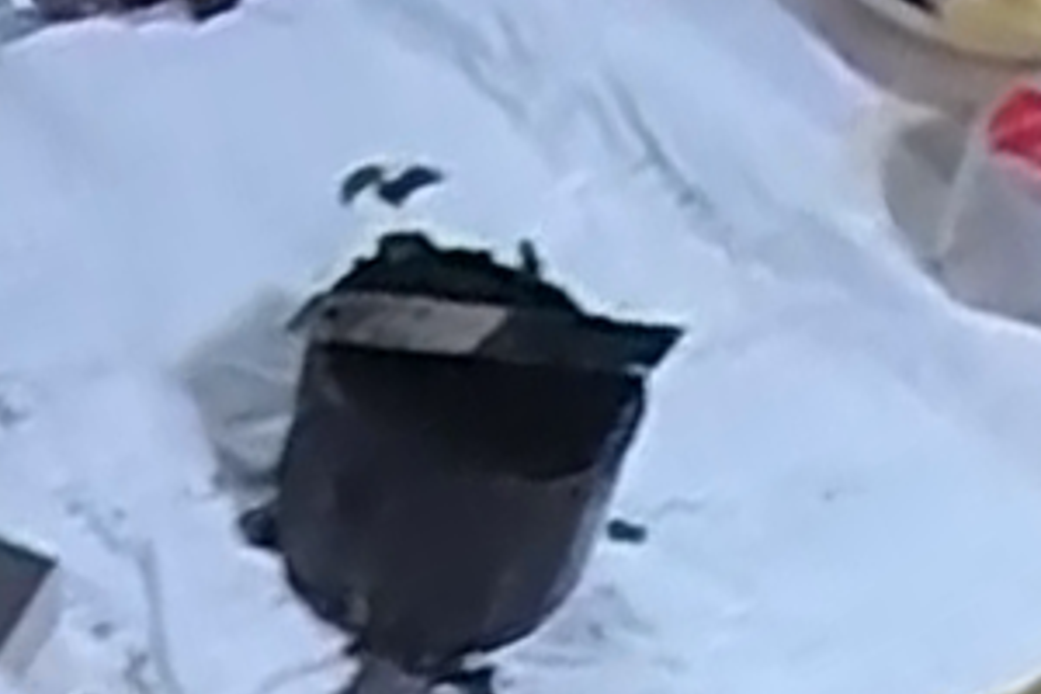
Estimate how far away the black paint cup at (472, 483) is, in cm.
66.0
